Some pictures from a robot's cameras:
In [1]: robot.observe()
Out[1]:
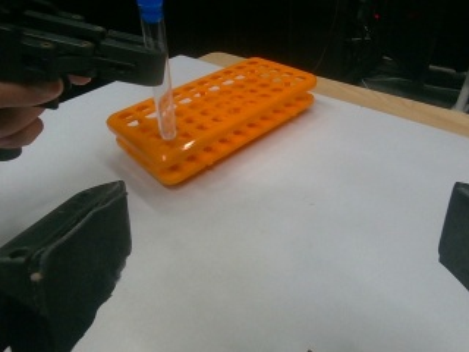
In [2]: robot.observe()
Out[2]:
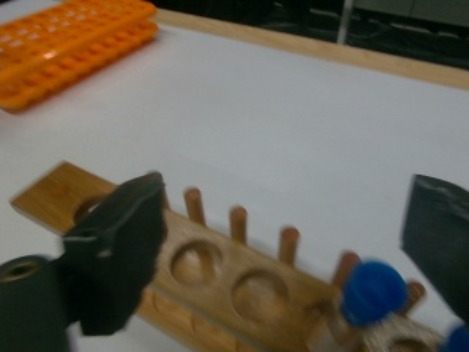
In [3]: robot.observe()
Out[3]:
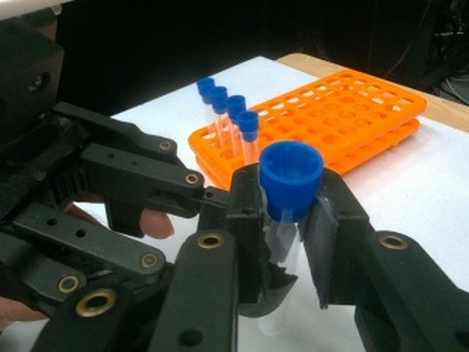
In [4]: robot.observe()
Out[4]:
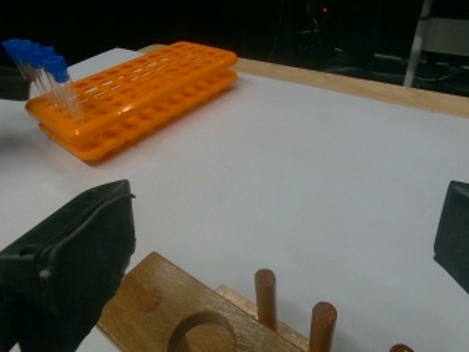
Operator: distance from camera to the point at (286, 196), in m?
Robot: Depth: 0.280 m.
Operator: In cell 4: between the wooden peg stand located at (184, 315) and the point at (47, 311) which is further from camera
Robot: Farther: the wooden peg stand located at (184, 315)
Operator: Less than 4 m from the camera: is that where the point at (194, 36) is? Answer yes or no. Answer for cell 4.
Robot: yes
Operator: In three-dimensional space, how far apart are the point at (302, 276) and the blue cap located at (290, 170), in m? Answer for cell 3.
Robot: Close to 0.182 m.
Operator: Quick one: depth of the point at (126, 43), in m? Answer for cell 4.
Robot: It's roughly 1.273 m from the lens.
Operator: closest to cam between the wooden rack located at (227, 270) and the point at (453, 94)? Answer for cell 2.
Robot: The closer one is the wooden rack located at (227, 270).
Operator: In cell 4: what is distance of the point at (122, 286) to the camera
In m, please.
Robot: Its depth is about 0.129 m.
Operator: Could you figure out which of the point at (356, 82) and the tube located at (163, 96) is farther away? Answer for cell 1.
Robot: My answer is the point at (356, 82).
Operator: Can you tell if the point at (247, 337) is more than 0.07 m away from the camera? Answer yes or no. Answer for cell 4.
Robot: yes
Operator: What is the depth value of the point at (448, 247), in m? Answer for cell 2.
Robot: Roughly 0.071 m.
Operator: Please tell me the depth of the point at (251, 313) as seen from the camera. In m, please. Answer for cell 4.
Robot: 0.188 m.
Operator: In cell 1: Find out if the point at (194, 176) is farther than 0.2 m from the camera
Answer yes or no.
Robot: yes
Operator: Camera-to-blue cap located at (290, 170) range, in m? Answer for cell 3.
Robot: Its depth is about 0.096 m.
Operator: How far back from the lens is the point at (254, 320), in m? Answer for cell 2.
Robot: 0.121 m or so.
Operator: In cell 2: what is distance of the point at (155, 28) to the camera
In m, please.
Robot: Maybe 0.473 m.
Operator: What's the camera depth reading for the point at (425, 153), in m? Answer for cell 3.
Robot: That's 0.342 m.
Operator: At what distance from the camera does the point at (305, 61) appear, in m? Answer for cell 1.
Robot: Somewhere near 1.556 m.
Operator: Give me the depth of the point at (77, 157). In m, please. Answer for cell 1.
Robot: About 0.403 m from the camera.
